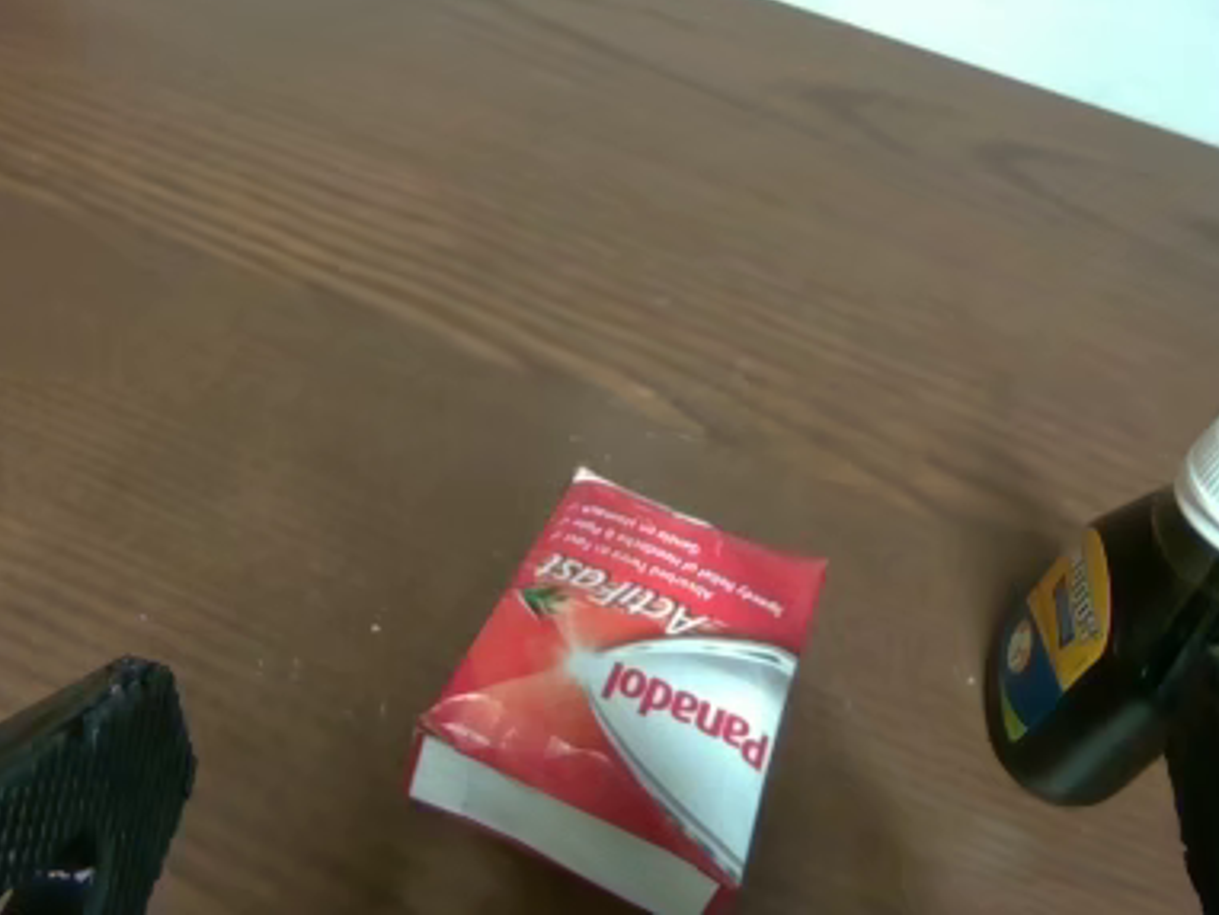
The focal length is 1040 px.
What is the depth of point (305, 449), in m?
0.29
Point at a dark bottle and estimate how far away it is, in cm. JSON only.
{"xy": [1153, 593], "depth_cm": 22.3}
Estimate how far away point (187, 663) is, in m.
0.24
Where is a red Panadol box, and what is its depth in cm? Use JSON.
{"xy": [599, 734], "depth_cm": 21.6}
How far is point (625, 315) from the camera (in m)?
0.37
